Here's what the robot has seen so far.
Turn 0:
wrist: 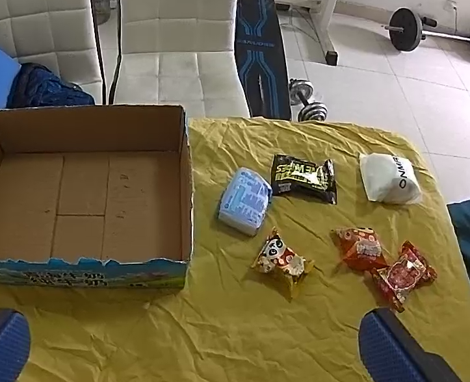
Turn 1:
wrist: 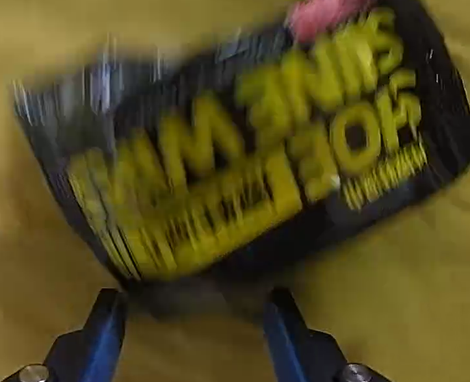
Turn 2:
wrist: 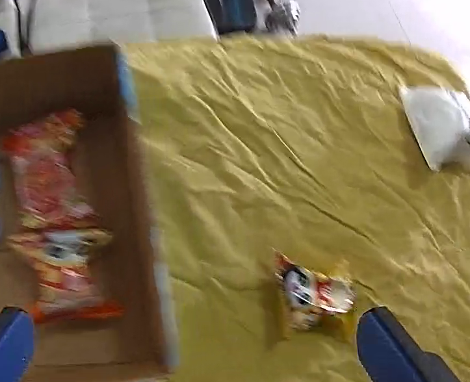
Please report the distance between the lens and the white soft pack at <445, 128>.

0.410m

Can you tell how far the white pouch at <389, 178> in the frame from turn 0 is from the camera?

0.663m

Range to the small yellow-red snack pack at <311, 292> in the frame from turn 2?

0.342m

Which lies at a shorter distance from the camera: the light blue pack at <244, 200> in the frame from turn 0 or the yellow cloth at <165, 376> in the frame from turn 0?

the yellow cloth

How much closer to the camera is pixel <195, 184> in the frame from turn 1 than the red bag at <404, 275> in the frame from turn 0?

0.519m

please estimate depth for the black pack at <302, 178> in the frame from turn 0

0.689m

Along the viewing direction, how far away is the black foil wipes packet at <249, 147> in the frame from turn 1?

0.076m

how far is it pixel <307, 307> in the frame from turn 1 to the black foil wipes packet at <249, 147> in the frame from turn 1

0.045m

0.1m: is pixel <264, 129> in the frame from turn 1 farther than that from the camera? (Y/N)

N

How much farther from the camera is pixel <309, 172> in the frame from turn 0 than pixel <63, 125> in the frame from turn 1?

0.626m

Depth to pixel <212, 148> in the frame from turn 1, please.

0.075m

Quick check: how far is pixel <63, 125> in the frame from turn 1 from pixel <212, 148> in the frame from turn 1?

0.029m

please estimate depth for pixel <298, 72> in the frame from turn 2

0.453m

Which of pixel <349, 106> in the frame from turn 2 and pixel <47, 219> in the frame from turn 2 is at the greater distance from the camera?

pixel <349, 106> in the frame from turn 2

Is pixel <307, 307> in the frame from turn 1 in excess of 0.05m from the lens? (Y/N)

Y

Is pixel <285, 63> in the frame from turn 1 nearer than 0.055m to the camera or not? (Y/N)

N

